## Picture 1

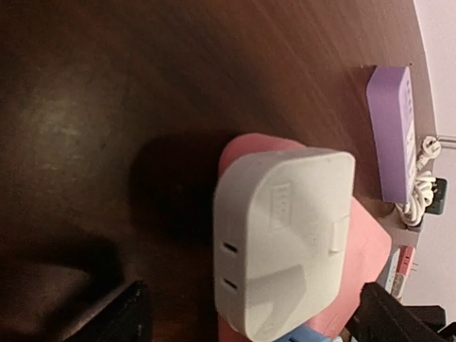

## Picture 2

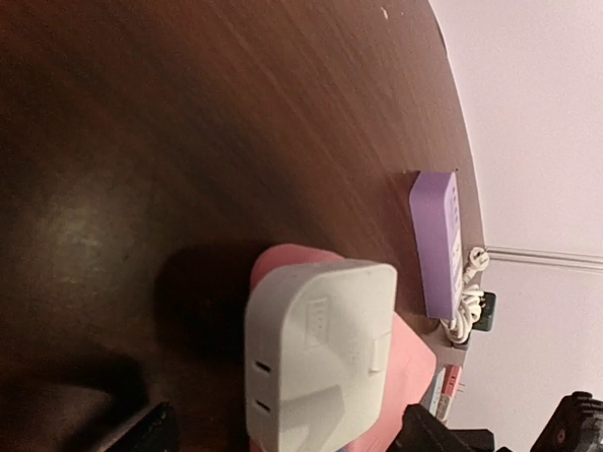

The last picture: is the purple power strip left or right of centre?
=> right
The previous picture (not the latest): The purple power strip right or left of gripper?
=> right
